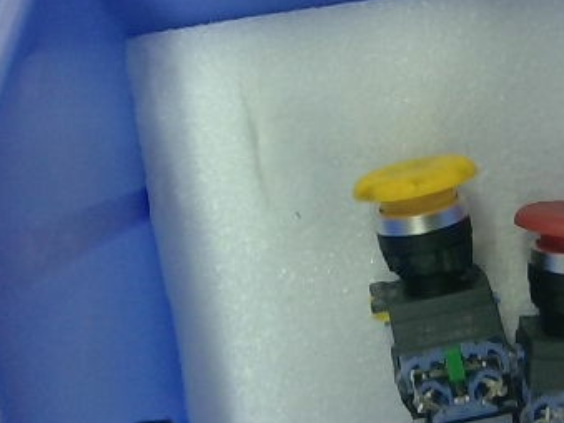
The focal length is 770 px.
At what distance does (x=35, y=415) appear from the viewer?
0.190 m

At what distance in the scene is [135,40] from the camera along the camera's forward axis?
27.0cm

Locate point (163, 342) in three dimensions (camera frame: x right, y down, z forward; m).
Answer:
(-0.040, 0.044, 0.271)

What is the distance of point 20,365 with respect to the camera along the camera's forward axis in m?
0.186

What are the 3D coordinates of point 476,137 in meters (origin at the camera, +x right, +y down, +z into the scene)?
(0.067, -0.025, 0.259)

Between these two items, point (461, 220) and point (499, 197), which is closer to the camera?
point (461, 220)

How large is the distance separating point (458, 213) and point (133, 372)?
11.2cm

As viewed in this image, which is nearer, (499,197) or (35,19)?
(35,19)

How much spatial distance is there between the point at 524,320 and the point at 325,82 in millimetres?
105

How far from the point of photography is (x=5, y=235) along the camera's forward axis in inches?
7.30

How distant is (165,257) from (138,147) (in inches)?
1.56

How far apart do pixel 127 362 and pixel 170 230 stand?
0.165ft

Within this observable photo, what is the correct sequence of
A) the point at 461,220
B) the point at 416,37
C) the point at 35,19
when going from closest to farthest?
the point at 35,19
the point at 461,220
the point at 416,37

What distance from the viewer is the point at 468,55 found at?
10.08 inches

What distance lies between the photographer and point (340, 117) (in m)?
0.263

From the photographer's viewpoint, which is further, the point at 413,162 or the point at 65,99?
the point at 413,162

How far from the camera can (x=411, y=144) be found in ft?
0.858

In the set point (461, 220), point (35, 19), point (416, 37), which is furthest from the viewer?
point (416, 37)

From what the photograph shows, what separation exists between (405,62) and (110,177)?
10.4cm

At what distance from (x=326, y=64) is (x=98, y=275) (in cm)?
10.2

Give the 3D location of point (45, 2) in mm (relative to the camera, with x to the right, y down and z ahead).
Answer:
(-65, -58, 216)

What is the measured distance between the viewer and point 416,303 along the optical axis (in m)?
0.238

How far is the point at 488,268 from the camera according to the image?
265 millimetres
